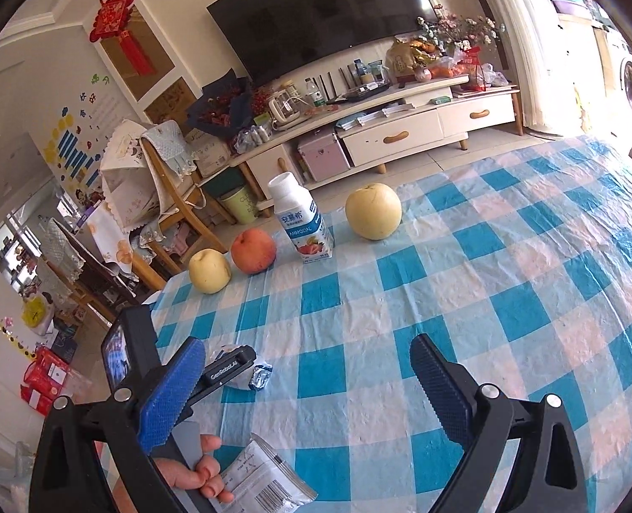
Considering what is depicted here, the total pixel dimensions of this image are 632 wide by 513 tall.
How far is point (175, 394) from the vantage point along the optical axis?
7.6cm

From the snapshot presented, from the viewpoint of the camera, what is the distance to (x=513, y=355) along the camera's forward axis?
0.176 meters

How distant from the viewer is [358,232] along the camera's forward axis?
1.230ft

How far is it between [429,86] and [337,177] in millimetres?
756

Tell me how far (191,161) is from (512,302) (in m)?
1.676

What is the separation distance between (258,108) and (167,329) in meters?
1.396

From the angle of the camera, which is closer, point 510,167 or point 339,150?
point 510,167

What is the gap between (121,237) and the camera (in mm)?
1228

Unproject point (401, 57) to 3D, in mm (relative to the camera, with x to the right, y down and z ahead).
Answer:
(502, -1166, 1123)

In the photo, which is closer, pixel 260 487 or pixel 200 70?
pixel 260 487

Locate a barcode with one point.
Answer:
(262, 489)

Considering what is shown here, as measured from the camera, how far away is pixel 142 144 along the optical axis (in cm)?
107.1

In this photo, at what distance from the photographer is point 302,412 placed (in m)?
0.234

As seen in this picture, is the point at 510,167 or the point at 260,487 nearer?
the point at 260,487

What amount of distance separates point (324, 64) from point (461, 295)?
1.579 meters

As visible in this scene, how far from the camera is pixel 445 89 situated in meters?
1.073

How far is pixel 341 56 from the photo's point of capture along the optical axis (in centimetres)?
122.1

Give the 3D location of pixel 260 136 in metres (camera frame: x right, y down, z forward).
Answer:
(-0.303, -0.666, 1.302)
